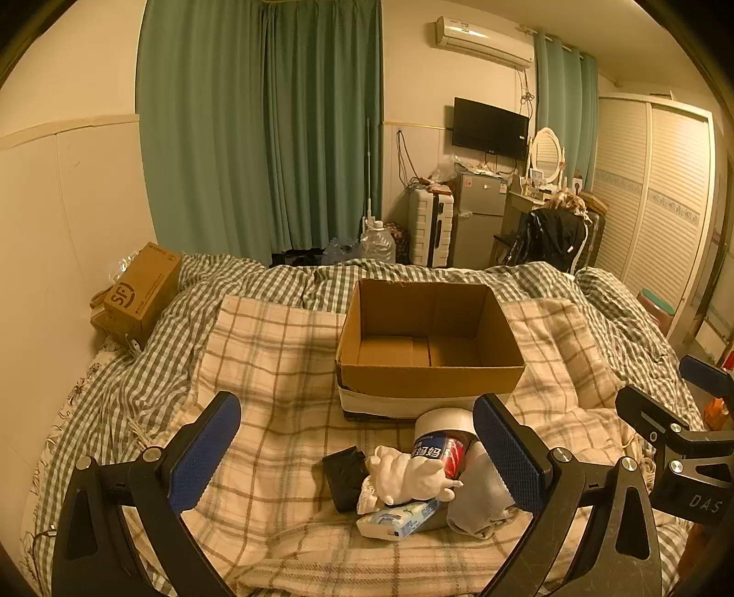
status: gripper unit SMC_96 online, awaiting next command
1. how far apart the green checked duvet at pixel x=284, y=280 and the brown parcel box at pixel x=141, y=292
31.9 centimetres
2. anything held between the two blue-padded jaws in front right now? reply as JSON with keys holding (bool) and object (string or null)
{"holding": false, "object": null}
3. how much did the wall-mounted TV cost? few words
Can't tell from the photo.
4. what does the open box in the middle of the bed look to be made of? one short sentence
It looks like it's made of cardboard.
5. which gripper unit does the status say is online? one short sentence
The unit online is SMC_96.
